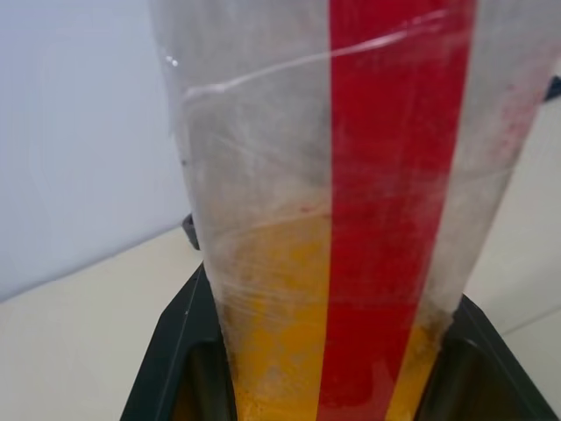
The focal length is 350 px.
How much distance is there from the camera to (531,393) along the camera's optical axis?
0.06m

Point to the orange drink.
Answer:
(271, 307)

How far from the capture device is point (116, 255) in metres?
0.54

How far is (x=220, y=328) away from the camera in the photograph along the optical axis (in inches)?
2.45

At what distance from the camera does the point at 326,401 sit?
0.206 feet

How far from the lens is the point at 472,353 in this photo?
0.06 m

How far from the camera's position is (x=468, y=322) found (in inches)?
2.57

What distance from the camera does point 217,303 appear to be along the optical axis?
2.65 inches

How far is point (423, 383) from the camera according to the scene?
6.5 cm

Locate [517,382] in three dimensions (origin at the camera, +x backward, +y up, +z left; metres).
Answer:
(-0.060, -0.030, -0.041)
